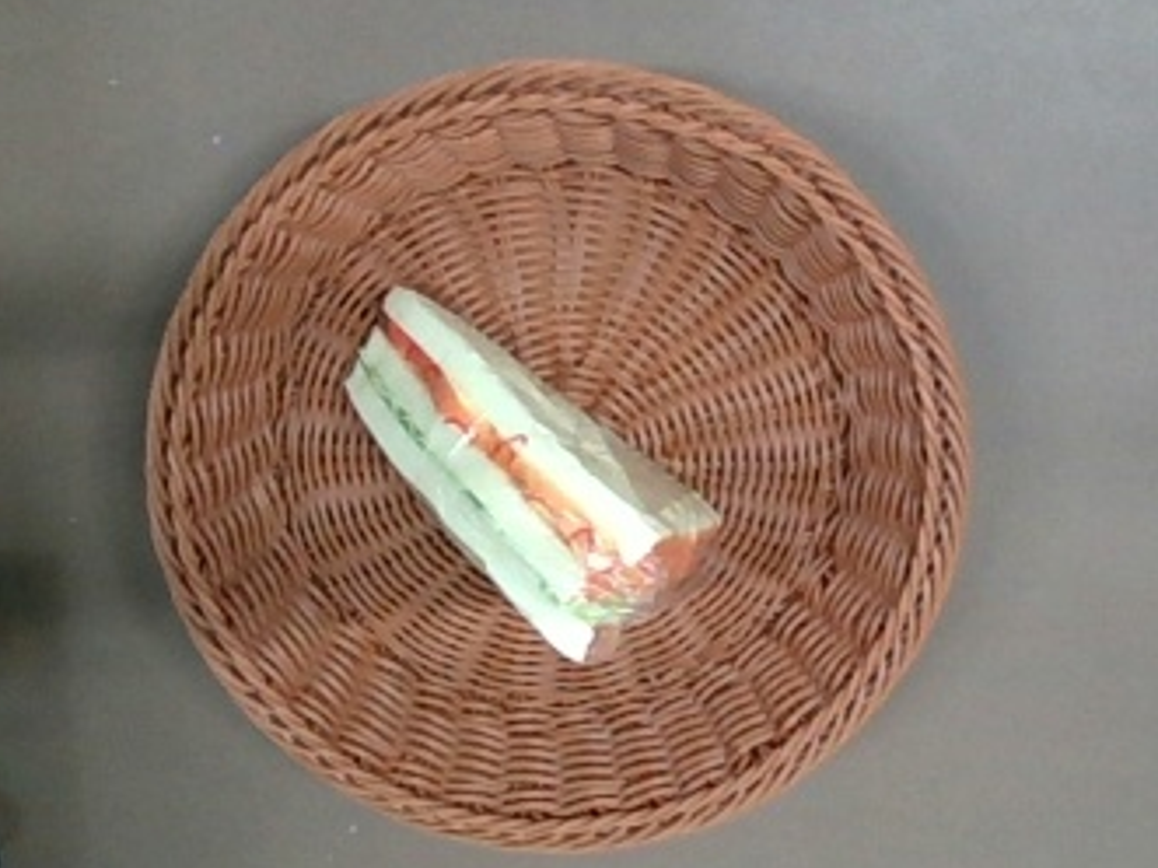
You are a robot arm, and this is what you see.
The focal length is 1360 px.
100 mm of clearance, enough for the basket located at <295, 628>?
No
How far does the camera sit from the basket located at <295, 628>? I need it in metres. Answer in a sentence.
In camera coordinates, the basket located at <295, 628> has a depth of 0.524 m.
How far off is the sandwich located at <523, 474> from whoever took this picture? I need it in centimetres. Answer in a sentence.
The range from the camera to the sandwich located at <523, 474> is 44.1 cm.
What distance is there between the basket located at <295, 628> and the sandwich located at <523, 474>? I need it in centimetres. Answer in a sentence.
The segment joining the basket located at <295, 628> and the sandwich located at <523, 474> has a length of 14.1 cm.
